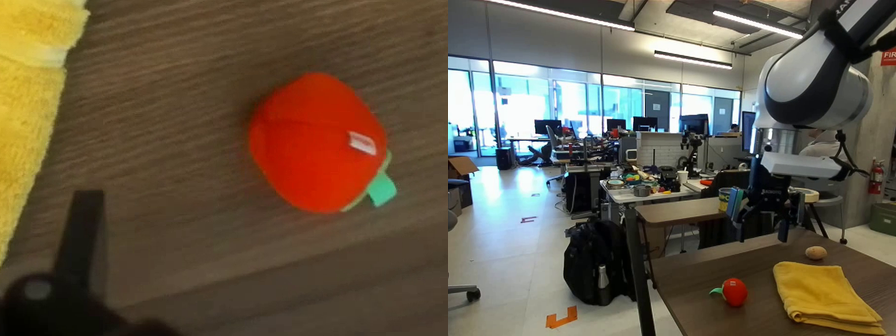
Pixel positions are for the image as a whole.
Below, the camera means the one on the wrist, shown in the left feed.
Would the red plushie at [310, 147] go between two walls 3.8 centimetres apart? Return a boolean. False
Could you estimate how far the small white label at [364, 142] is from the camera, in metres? Approximately 0.272 metres.
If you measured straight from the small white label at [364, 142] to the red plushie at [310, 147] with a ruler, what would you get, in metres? Approximately 0.020 metres.
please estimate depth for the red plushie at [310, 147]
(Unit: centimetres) Approximately 27.6 centimetres.
